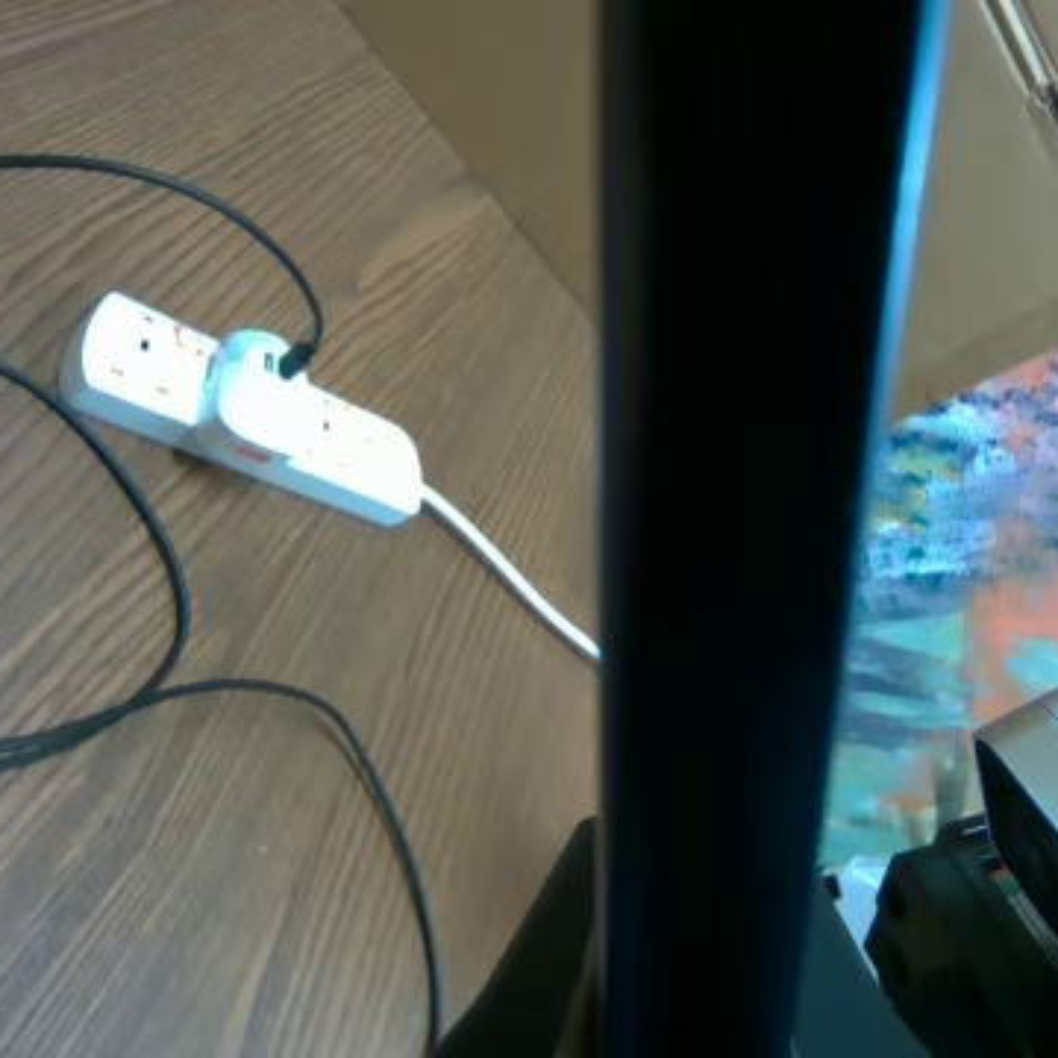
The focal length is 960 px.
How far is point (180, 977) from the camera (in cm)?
39.6
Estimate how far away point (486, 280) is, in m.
0.808
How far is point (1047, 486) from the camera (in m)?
1.008
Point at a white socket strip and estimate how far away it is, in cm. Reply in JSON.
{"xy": [189, 392], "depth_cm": 48.1}
